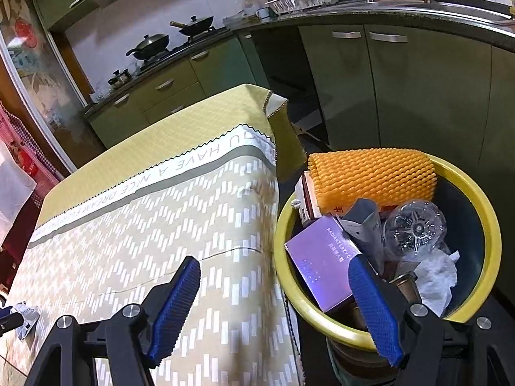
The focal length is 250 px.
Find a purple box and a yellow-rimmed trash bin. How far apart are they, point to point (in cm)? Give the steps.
Purple box: pixel (321, 252), depth ≈ 21.0 cm
Yellow-rimmed trash bin: pixel (472, 224), depth ≈ 19.9 cm
Offset in the image plane ≈ 17.0 cm
Depth offset = 21.0 - 19.9 = 1.1 cm
Total distance = sqrt(offset in the image plane^2 + depth offset^2) = sqrt(17.0^2 + 1.1^2) = 17.0 cm
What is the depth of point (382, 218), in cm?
22.9
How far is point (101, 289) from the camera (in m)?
0.212
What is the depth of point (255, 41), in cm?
132.7
